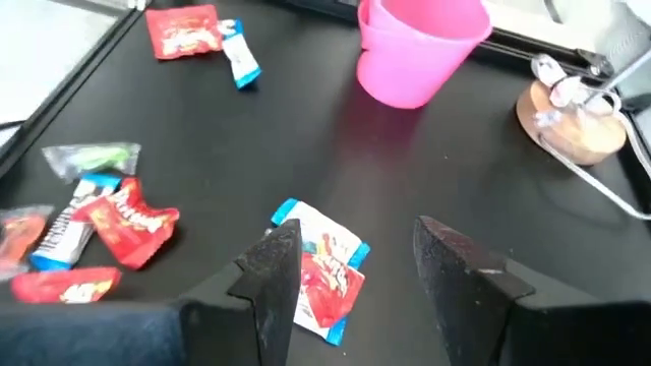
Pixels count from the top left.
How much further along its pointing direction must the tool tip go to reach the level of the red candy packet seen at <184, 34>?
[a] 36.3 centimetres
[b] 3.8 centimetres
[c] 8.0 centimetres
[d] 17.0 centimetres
[a]
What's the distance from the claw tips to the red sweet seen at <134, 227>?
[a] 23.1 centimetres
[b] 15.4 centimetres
[a]
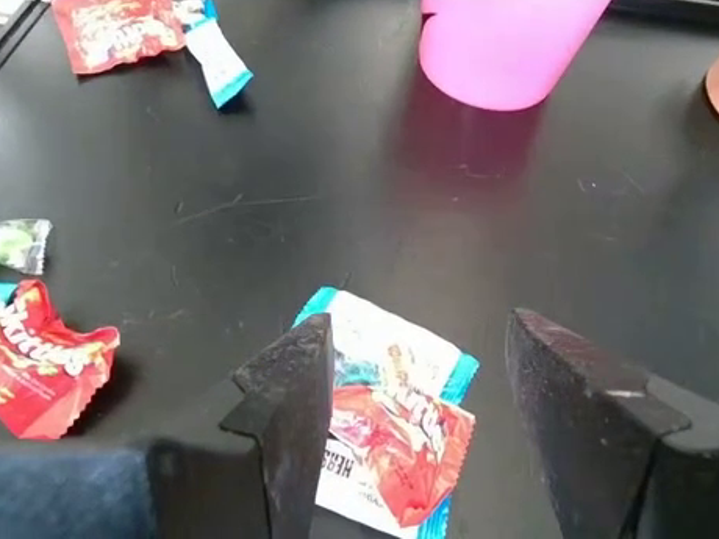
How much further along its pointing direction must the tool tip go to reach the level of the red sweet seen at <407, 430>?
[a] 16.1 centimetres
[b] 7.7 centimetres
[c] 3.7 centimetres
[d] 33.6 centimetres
[b]
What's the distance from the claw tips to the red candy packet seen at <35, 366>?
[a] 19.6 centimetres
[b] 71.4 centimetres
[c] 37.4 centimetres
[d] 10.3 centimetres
[a]
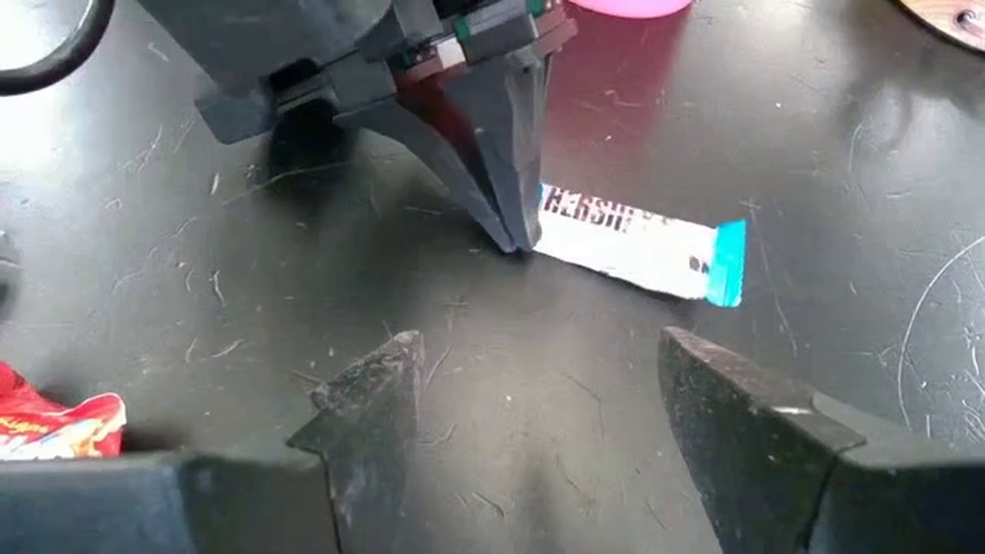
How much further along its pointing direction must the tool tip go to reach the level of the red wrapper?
1.3 centimetres
